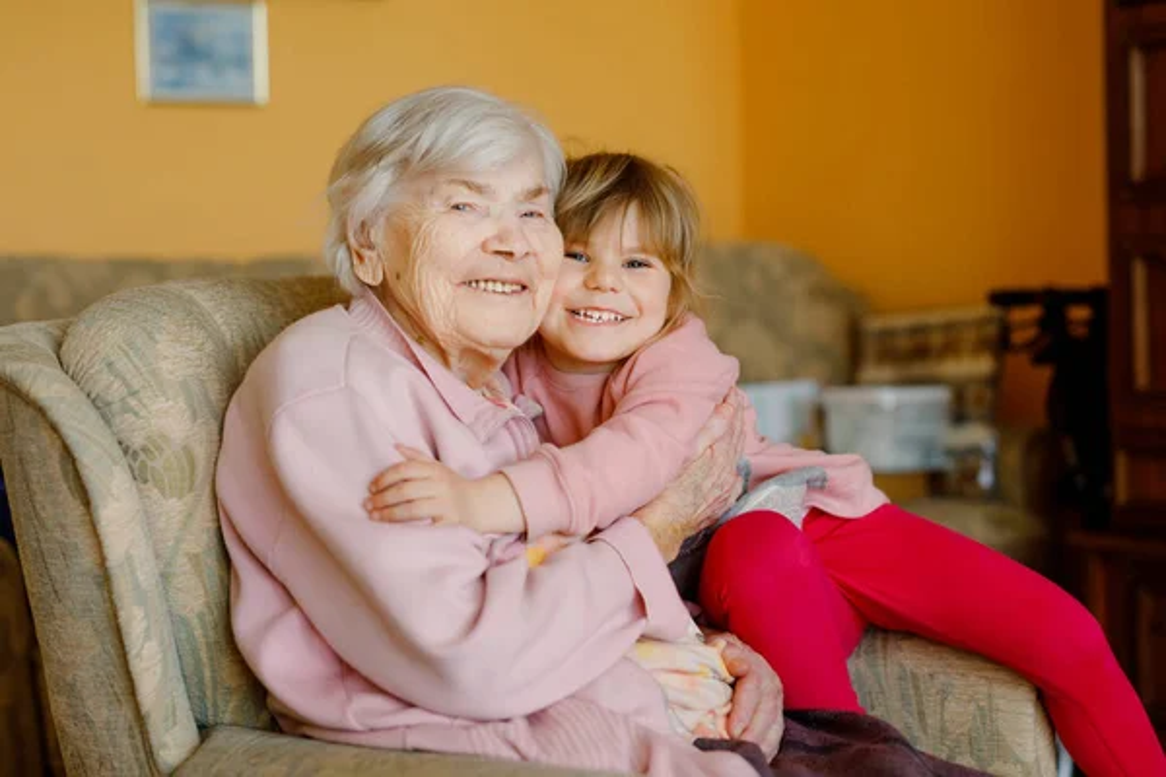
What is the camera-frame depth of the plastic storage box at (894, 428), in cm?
334.0
